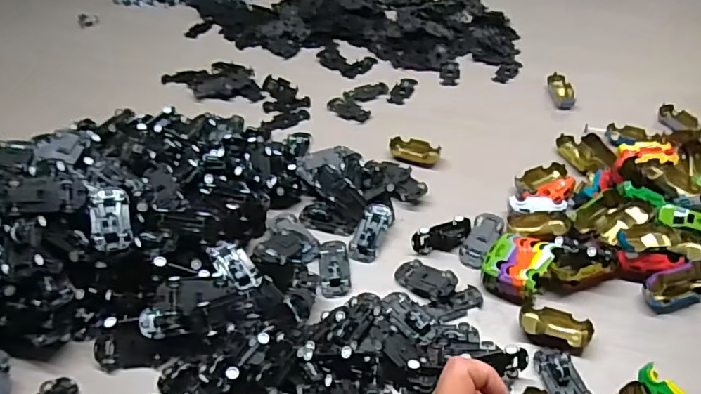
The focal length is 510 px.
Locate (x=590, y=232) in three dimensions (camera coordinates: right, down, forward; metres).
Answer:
(0.253, 0.036, 0.507)

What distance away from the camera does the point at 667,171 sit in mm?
537

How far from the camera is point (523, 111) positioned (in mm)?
709

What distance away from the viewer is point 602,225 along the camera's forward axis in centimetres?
51.7

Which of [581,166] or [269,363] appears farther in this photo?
[581,166]

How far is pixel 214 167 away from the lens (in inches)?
22.53

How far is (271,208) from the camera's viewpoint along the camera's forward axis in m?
0.592

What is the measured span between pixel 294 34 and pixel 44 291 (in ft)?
1.845

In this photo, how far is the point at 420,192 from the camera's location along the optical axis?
0.575m

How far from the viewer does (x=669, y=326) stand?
0.435m

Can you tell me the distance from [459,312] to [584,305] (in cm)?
12.2

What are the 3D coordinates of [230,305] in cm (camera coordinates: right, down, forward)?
(-10.3, 9.8, 46.8)

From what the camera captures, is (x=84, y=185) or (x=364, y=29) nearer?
(x=84, y=185)

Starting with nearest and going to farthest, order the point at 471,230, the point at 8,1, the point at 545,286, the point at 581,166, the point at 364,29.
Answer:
the point at 545,286 < the point at 471,230 < the point at 581,166 < the point at 364,29 < the point at 8,1

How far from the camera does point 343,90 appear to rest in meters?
0.755

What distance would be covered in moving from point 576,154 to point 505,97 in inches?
6.40

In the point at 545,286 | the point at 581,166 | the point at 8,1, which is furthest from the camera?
the point at 8,1

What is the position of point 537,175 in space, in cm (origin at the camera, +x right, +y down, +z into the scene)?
(22.6, -2.6, 59.4)

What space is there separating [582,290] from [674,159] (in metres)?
0.225

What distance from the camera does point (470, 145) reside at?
0.662 meters

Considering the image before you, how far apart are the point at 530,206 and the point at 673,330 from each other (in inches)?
7.24

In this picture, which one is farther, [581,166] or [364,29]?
[364,29]

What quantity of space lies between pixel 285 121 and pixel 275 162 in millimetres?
142
